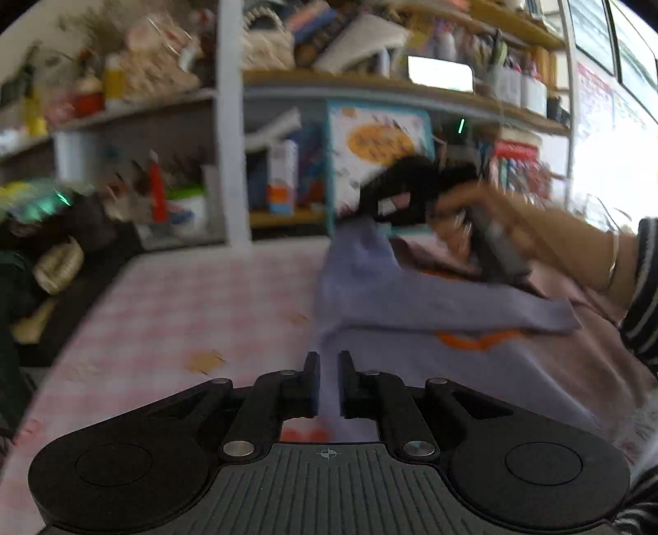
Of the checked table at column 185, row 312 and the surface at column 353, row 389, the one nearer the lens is the surface at column 353, row 389.
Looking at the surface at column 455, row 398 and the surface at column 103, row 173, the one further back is the surface at column 103, row 173.
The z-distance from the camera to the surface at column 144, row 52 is 34.2 cm.
